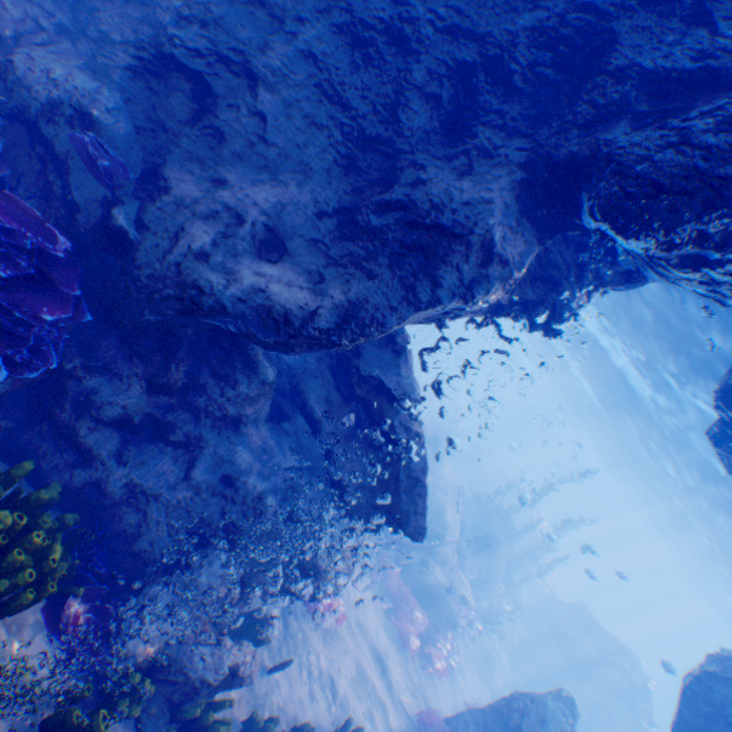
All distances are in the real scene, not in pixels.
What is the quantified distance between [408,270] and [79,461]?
16.1 ft

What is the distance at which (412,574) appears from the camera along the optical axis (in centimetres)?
1867

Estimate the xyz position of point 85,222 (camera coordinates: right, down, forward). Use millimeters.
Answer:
(-3657, -1864, 5772)

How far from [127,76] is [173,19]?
97cm

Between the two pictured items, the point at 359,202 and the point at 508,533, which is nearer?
the point at 359,202

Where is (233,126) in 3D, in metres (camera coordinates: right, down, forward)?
(-1.79, -3.21, 6.09)

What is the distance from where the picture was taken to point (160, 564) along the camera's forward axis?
5997 millimetres

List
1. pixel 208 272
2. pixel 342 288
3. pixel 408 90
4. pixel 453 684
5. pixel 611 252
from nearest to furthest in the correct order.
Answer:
pixel 208 272 → pixel 342 288 → pixel 408 90 → pixel 611 252 → pixel 453 684

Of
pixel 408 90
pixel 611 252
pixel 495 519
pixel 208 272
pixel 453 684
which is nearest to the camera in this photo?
pixel 208 272

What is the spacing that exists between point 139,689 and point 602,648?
113ft

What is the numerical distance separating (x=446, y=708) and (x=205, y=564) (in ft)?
49.4

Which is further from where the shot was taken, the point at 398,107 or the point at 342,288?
the point at 398,107

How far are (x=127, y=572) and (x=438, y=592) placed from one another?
15.4 meters

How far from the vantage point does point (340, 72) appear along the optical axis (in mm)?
6063

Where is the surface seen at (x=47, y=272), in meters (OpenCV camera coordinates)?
(-3.40, -1.00, 4.72)

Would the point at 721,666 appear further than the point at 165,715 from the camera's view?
Yes

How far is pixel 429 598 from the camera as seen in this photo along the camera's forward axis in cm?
1854

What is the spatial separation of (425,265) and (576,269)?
2827 millimetres

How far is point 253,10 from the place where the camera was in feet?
19.6

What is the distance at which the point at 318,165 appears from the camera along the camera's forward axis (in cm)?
622

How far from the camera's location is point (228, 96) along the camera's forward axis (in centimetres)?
607

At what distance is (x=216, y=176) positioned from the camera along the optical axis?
5995 millimetres

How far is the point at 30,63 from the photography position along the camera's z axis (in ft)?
18.9
